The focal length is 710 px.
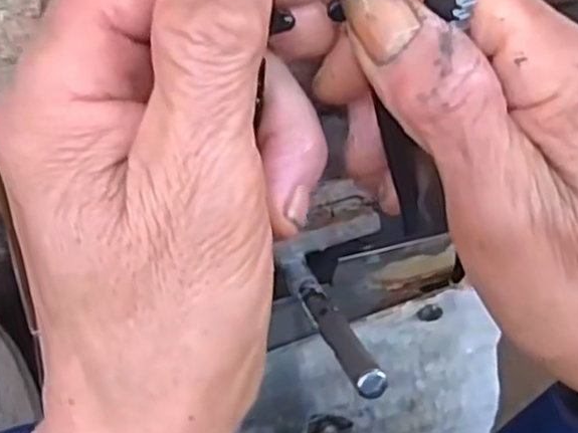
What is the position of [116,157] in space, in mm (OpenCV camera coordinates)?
(-35, -12, 145)

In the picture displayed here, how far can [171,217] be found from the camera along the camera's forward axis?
13.9 cm

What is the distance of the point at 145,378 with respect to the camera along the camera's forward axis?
0.144m

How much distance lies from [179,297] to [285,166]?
4.9 cm

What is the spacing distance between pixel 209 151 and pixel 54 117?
33 millimetres

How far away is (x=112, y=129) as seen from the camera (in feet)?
0.478

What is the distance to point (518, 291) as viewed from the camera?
6.47 inches

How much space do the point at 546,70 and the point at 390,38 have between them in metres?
0.036

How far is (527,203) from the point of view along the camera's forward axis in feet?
0.517

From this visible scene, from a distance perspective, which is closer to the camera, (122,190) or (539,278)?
(122,190)

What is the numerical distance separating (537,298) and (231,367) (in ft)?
0.240

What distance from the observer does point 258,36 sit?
0.142 metres

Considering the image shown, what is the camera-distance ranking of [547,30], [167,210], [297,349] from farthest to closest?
[297,349], [547,30], [167,210]

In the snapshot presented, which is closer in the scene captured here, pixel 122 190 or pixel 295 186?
pixel 122 190

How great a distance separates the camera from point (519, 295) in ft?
0.541

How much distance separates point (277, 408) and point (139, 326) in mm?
522

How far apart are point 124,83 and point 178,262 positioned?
0.133ft

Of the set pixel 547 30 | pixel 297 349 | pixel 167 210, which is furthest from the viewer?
pixel 297 349

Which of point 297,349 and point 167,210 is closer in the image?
point 167,210

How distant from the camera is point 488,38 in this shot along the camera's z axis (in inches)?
6.46

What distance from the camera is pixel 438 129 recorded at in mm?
162

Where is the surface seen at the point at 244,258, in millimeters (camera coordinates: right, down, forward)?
(-9, 9, 144)

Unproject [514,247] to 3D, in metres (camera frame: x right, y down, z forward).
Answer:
(0.051, 0.007, 0.160)
